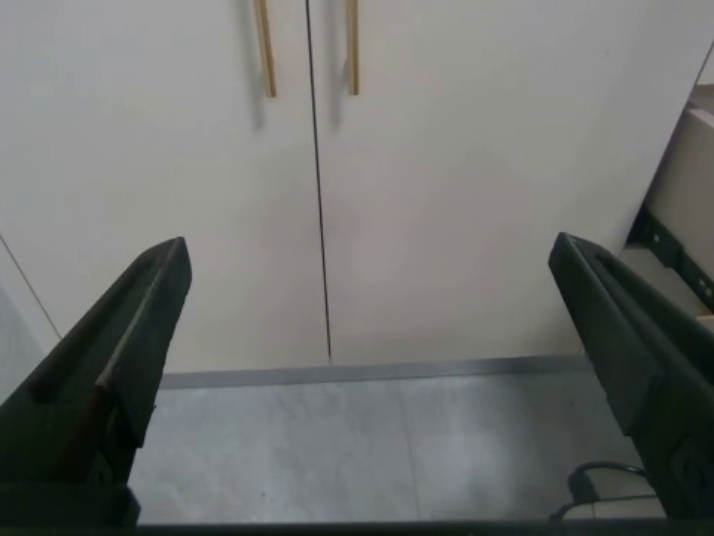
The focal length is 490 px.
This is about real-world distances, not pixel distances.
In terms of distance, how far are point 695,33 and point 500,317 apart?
1.412ft

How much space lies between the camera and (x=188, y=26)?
18.19 inches

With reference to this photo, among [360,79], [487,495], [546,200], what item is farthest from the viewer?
[487,495]

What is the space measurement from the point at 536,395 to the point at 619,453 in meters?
0.158

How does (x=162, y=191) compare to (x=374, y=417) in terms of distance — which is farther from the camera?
(x=374, y=417)

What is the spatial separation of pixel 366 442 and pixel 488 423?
220 millimetres

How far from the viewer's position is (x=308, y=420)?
0.875 metres

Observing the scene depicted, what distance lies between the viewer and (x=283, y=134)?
0.545 m

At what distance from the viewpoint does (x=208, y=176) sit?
0.570 m

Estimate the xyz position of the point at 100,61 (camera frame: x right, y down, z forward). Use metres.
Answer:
(-0.258, -0.207, 0.476)

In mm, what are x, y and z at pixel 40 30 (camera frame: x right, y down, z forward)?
(-304, -229, 453)

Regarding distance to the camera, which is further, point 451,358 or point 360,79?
point 451,358

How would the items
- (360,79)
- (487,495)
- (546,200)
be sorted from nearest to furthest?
(360,79)
(546,200)
(487,495)

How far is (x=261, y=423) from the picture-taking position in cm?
86.9

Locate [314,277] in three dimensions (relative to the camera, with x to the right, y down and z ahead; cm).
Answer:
(-6.0, 1.4, 69.0)

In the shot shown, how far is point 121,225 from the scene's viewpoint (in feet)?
1.981

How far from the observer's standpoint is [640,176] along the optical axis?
609 mm

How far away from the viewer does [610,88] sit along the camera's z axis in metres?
0.535

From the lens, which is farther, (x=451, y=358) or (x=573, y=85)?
(x=451, y=358)

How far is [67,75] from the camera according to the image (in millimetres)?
481

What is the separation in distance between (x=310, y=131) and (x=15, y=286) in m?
0.469

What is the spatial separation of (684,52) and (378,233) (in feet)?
1.258

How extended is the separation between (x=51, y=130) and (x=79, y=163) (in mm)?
44
